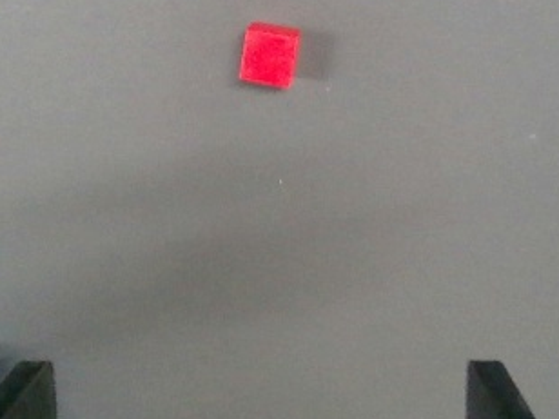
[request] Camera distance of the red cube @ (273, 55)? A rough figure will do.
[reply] approx. 472 mm
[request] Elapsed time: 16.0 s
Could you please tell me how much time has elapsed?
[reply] 16.0 s
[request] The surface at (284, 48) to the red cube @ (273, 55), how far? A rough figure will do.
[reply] approx. 9 mm
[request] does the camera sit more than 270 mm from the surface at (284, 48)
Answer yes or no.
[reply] yes
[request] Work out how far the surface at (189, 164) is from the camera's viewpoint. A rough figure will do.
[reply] approx. 530 mm
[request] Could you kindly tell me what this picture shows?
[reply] It shows a wrist or gripper camera's view of a grey surface with a single red block near the top and dark gripper fingers at the lower left and lower right edges.
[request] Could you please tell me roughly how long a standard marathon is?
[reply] About 42.2 kilometres
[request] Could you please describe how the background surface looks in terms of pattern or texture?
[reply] It is a mostly plain grey surface with a fine grainy look, a few tiny pale specks and some soft darker shading.
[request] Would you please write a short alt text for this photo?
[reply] A small red cube on a plain grey surface, with two dark gripper tips at the bottom corners.
